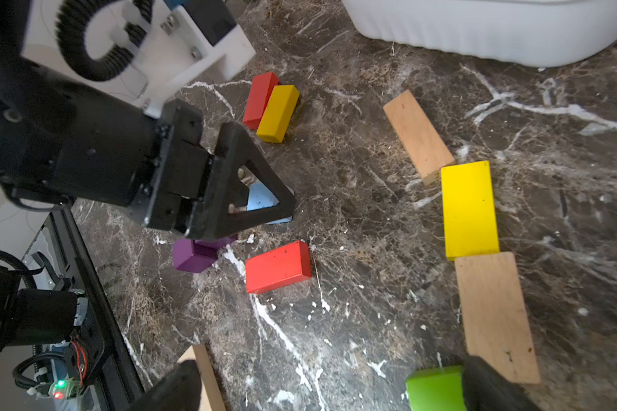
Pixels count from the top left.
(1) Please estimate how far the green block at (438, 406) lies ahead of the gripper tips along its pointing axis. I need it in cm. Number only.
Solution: 2.2
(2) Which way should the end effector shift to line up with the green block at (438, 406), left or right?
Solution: right
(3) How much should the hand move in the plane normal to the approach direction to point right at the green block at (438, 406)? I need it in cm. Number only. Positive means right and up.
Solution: (5.6, -5.6)
